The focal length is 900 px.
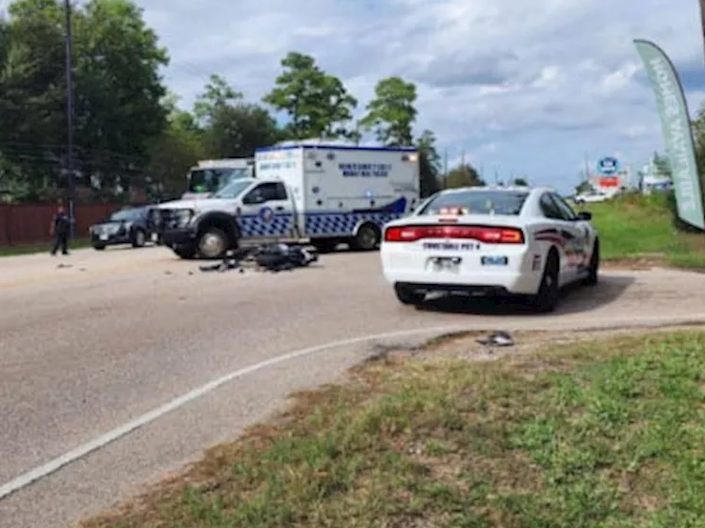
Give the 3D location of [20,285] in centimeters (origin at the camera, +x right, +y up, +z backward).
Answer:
(-584, -37, -1627)

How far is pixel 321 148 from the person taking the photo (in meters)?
23.7

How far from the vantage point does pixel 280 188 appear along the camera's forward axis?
23393mm

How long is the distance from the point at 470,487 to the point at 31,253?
31.4 metres

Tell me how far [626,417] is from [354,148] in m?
19.7

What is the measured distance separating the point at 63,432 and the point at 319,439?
1.96 m

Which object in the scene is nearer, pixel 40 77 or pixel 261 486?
pixel 261 486

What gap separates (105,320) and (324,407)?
590 cm

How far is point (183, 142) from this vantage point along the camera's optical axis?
241ft

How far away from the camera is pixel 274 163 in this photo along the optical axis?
2425 centimetres

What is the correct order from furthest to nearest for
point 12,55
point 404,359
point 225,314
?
point 12,55, point 225,314, point 404,359

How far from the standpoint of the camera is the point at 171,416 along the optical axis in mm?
6275

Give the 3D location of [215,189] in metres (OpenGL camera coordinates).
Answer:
(-4.46, 2.45, -29.60)

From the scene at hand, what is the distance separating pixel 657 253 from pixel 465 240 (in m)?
10.9

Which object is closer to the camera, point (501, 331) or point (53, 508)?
point (53, 508)

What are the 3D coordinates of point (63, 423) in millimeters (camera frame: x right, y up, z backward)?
(-1948, -1078, -6245)

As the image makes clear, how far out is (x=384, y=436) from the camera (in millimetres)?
5093

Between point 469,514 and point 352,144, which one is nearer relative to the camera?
point 469,514

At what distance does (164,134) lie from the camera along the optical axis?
237ft

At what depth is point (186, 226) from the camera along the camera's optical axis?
21.8 metres

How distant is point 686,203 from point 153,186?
2088 inches

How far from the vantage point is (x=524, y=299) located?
1178 cm

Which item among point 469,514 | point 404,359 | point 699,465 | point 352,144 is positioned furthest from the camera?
point 352,144
